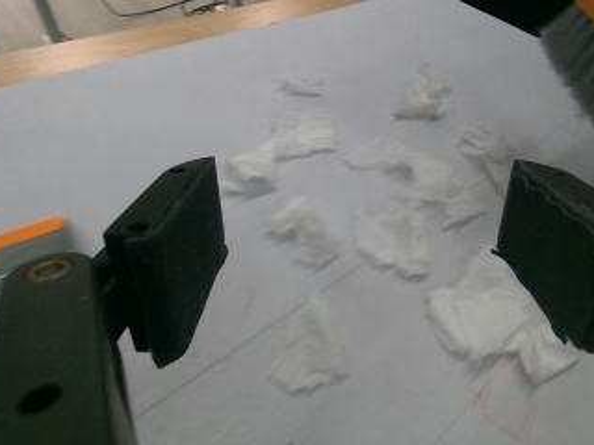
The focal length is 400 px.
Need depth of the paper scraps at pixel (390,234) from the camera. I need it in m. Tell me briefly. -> Roughly 0.26 meters from the viewpoint.
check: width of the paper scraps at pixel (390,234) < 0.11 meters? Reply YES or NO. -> YES.
